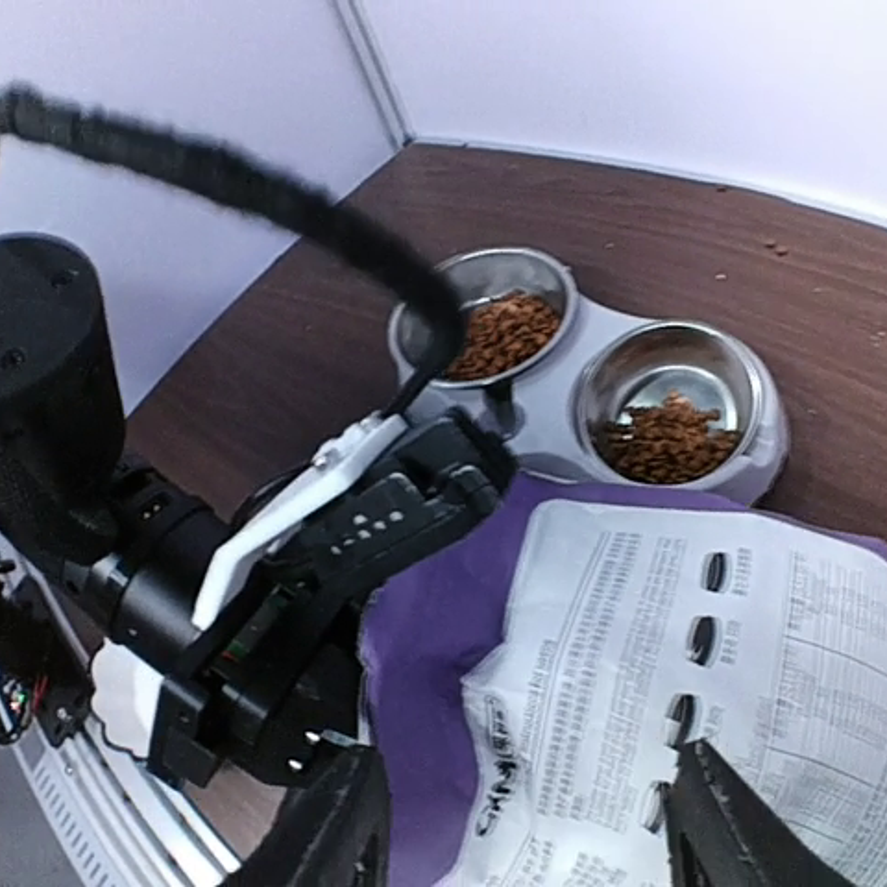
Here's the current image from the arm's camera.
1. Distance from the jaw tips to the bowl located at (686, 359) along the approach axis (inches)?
13.2 inches
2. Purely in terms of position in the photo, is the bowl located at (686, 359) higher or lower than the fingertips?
higher
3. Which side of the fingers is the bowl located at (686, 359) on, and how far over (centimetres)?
11.1 centimetres to the right
